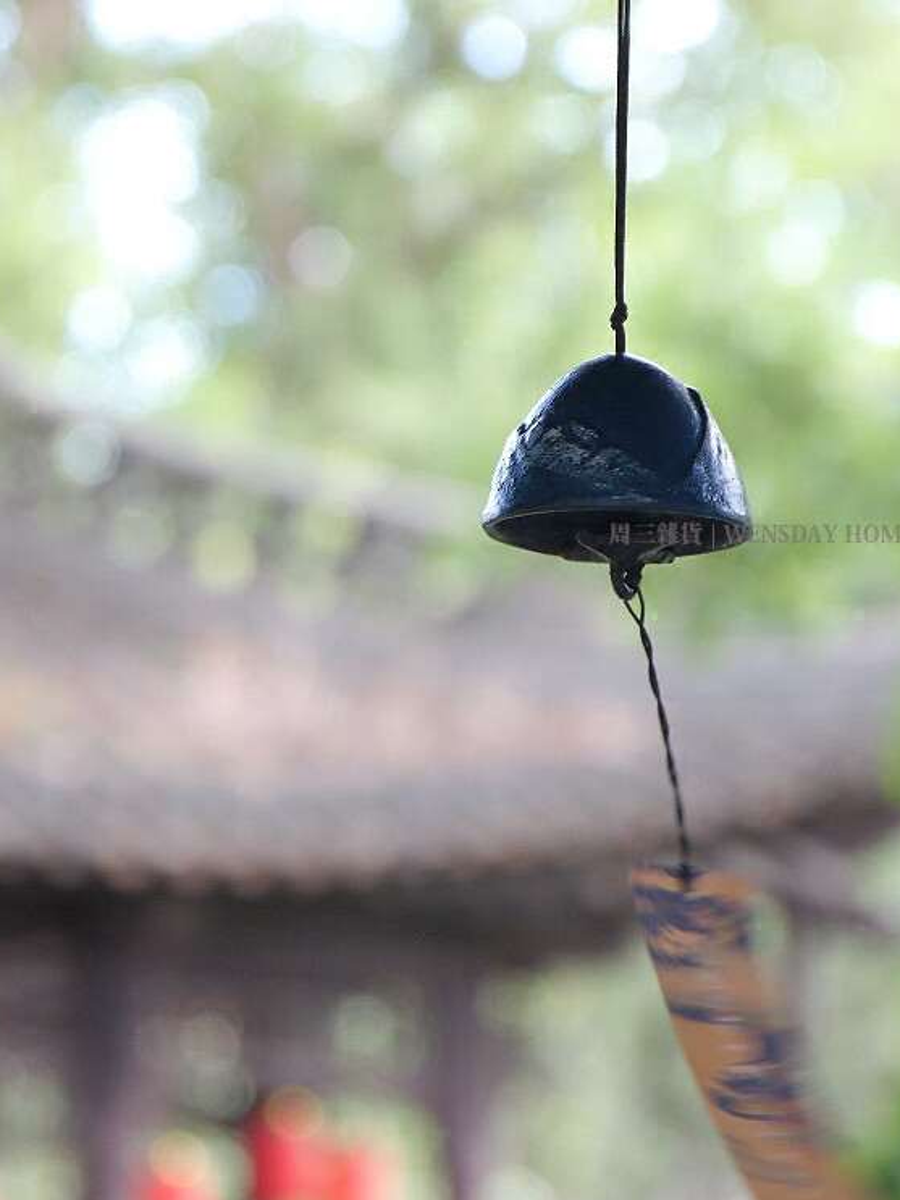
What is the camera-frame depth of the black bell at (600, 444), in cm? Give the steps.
Opposite edges: (482, 515), (751, 515)
Real size parallel to the image plane ≈ 22.5 cm
Size in pixels = 751 − 482 = 269 px
Focal length ≈ 1660 px
Distance = focal length × real size / size in pixels = 1660 × 22.5 / 269 = 138.8 cm
